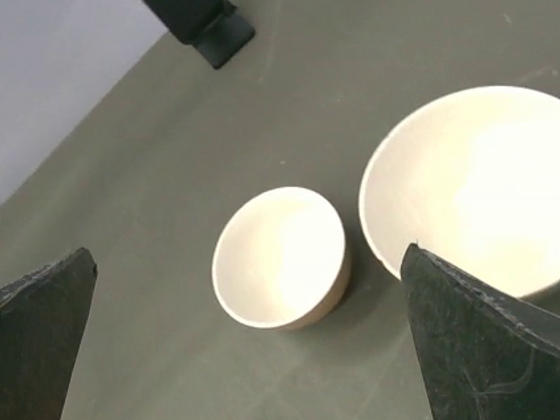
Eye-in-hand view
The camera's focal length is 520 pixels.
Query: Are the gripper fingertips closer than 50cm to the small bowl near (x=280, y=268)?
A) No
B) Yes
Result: B
